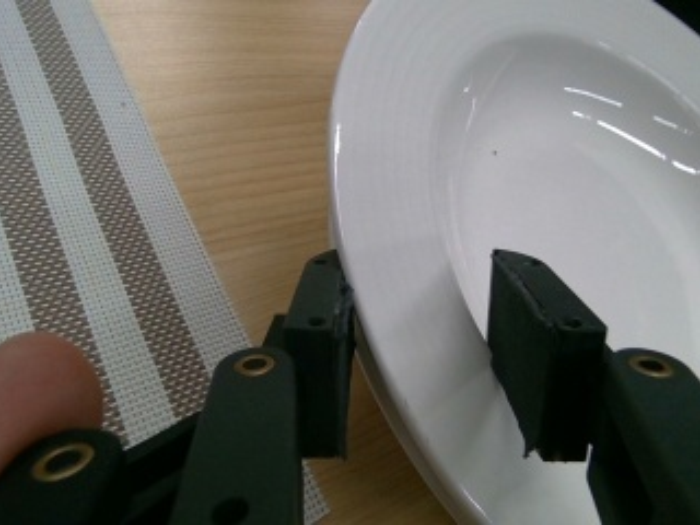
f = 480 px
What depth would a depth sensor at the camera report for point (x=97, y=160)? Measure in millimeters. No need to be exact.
159

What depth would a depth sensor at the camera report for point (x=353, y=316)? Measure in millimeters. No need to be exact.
87

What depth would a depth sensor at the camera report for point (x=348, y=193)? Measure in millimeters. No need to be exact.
92

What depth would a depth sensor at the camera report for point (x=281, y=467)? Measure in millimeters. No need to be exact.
53

